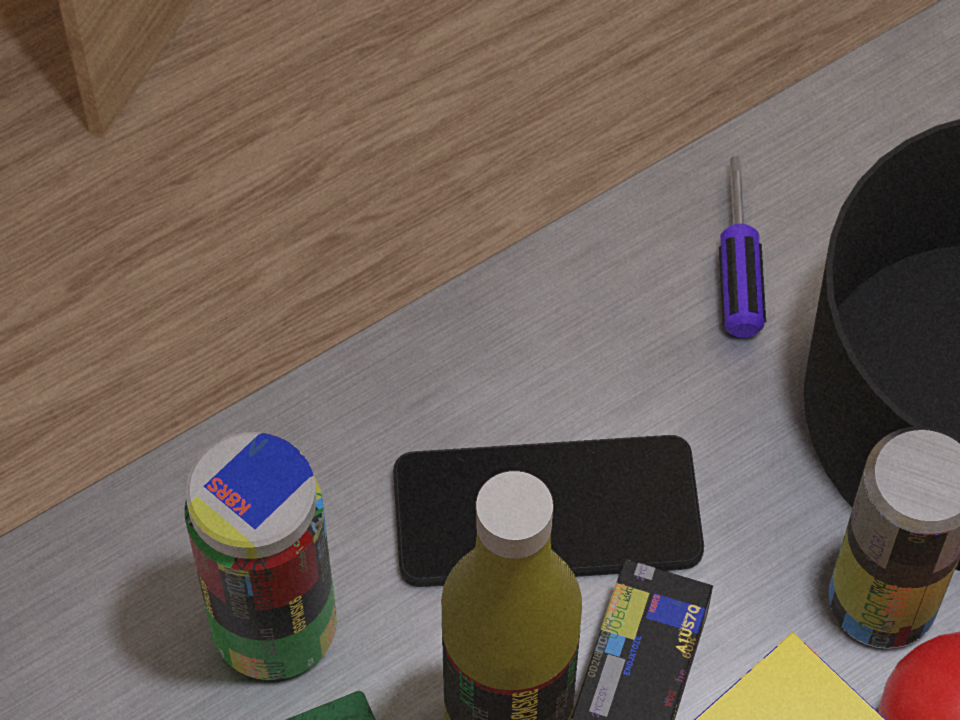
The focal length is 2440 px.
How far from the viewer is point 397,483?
120.9 centimetres

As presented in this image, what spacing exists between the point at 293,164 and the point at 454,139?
13.8 cm

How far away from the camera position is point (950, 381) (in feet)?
4.08

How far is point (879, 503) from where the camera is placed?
1.07 metres

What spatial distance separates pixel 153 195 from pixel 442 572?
0.93m

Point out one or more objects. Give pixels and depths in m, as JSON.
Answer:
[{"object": "screwdriver", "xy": [741, 268], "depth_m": 1.256}, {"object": "can", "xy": [900, 539], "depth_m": 1.071}]

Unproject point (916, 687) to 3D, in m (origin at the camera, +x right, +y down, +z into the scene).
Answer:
(0.196, 0.147, 1.094)

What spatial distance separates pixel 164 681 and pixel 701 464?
287 millimetres

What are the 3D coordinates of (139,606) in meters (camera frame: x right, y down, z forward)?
(-0.165, 0.120, 1.184)

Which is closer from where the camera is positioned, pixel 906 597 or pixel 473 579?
pixel 473 579

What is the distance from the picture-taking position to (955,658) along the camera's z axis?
1.09 m

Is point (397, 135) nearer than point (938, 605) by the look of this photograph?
No

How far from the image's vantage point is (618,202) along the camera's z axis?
51.26 inches

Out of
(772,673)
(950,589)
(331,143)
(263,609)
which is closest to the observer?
(772,673)

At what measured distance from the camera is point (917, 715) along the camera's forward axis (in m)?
1.09

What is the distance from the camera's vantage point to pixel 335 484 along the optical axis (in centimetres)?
121.8

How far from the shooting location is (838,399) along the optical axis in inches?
45.65

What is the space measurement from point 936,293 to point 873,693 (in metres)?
0.23
